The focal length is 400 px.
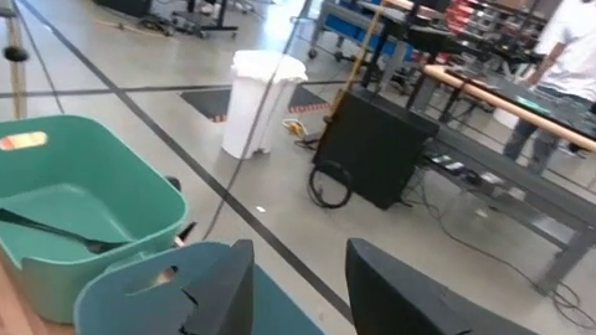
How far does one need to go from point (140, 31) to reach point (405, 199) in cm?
304.0

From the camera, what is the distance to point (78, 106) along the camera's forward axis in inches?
96.05

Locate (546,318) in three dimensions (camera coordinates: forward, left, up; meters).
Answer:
(2.200, -1.327, -0.809)

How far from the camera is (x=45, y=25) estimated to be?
3339 millimetres

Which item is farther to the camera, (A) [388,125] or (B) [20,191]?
(A) [388,125]

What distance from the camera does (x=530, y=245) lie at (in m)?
2.807

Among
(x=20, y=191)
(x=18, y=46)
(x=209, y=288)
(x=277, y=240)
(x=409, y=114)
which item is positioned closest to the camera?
(x=209, y=288)

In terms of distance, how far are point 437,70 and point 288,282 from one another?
1.564 meters

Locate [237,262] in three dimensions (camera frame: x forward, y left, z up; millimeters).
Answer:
(86, 13, -21)

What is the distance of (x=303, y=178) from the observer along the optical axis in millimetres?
2567

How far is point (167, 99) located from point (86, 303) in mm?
2731

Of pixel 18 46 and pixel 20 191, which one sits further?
pixel 18 46

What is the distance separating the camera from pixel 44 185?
560mm

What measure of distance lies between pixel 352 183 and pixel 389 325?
2312mm

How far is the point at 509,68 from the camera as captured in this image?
9.338 ft

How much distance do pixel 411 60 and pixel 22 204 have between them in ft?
14.429

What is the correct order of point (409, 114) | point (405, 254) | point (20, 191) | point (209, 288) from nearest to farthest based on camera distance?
point (209, 288) < point (20, 191) < point (405, 254) < point (409, 114)

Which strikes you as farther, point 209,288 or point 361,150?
point 361,150

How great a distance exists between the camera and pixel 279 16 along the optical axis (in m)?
5.704

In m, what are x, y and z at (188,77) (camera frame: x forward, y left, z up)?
(3.341, 0.929, 0.756)

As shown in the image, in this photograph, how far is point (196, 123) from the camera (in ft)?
8.973

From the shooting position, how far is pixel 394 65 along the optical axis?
392.2 cm
